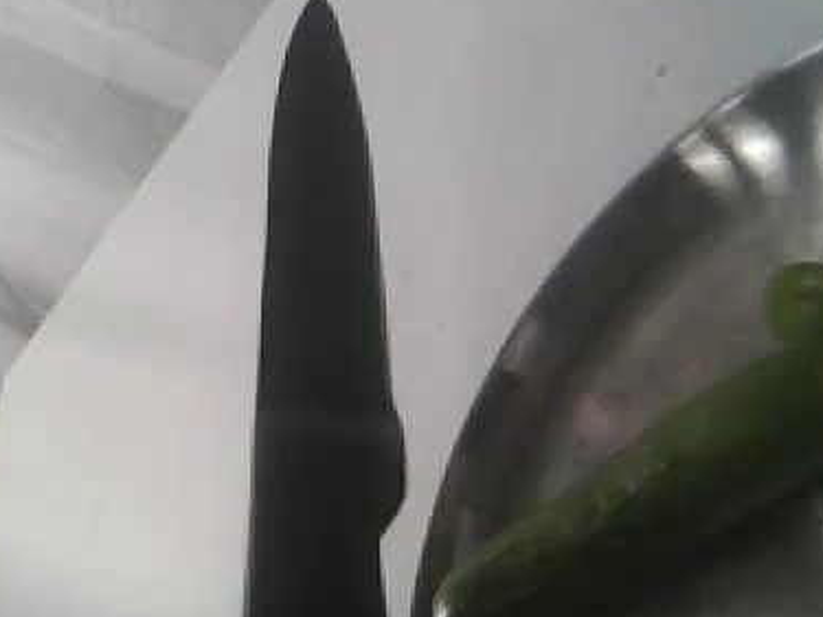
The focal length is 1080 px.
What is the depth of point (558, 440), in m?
0.309
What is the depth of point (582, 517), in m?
0.259
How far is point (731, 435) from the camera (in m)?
0.235
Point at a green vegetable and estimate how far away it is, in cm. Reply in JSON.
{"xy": [762, 431], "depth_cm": 23.3}
